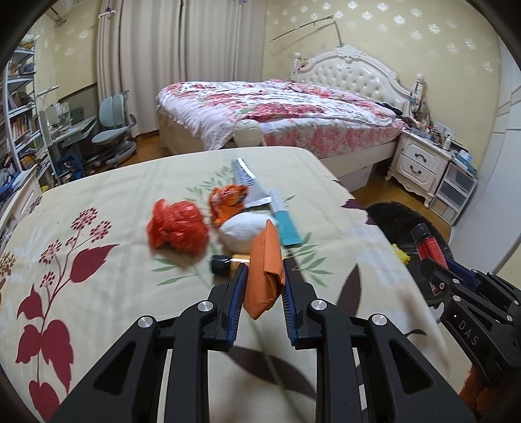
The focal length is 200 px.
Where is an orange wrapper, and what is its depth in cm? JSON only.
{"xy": [226, 202], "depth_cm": 21.8}
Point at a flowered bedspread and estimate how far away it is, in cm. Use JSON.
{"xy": [217, 108], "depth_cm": 71.4}
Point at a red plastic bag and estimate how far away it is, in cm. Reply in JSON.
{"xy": [177, 227], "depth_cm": 18.1}
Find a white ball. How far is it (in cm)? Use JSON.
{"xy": [246, 229], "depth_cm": 18.6}
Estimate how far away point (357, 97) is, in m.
1.47
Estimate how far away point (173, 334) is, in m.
0.06
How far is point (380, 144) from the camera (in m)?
1.26
